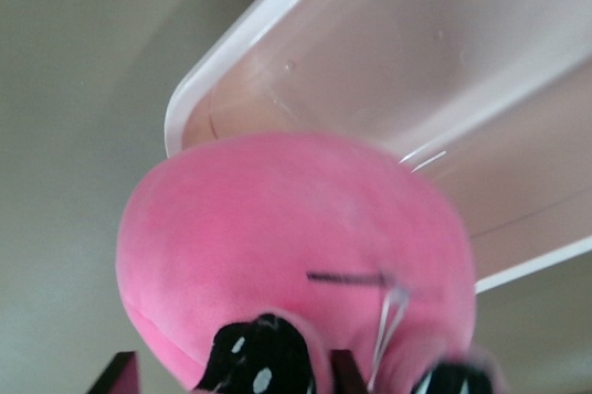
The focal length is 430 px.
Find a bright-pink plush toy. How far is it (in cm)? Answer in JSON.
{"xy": [285, 247], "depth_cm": 17.4}
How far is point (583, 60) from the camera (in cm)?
32.4
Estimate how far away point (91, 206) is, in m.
0.502
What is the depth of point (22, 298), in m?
0.644
